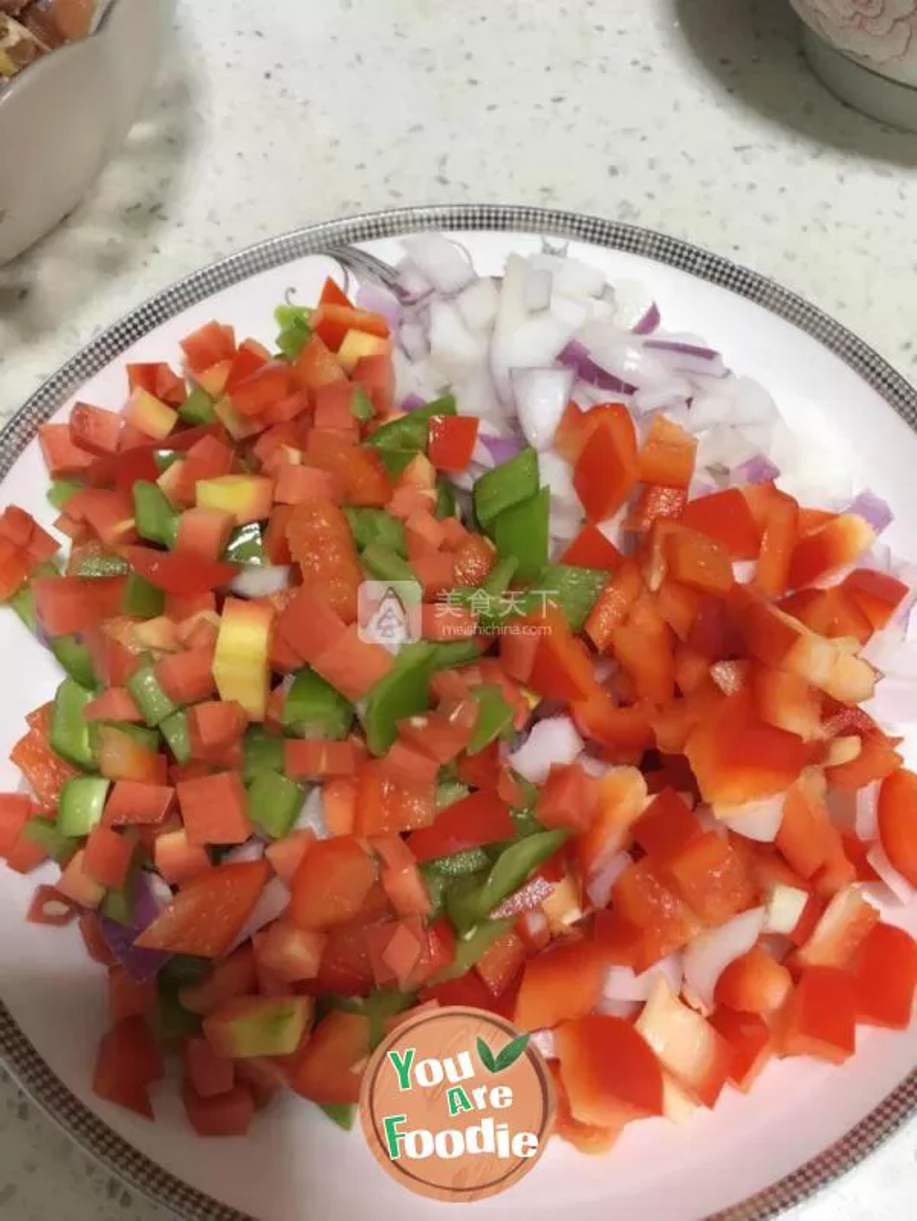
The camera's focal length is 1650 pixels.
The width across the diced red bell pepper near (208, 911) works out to 1.5 cm.
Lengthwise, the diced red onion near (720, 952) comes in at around 2.1 cm.
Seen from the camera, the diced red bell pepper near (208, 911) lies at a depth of 33.1 cm.
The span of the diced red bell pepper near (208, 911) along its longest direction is 3.1 cm.
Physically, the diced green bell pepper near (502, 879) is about 2.9 cm in length.
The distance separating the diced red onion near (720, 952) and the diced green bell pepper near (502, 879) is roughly 4.7 cm.
